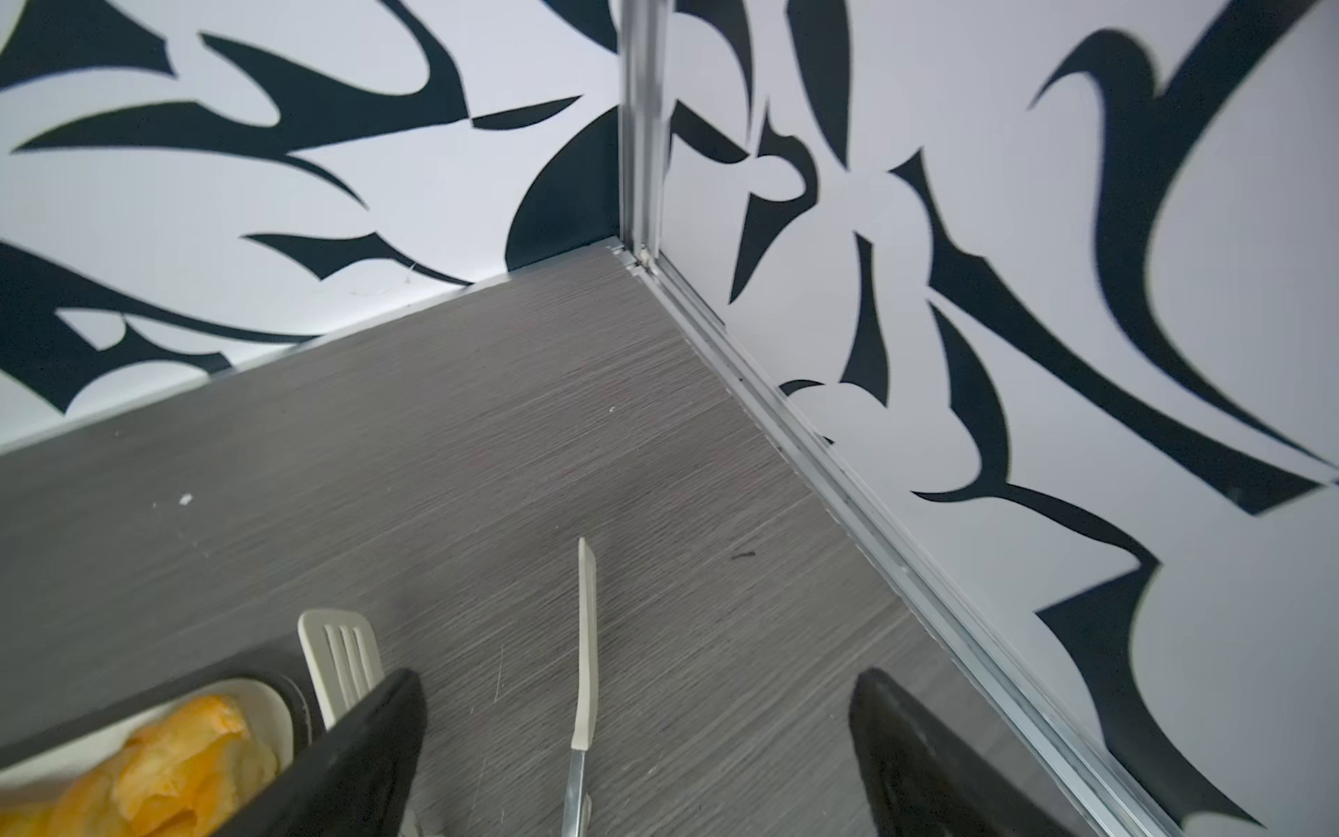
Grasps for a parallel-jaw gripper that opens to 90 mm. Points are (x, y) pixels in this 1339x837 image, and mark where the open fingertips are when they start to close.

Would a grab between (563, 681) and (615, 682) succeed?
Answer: Yes

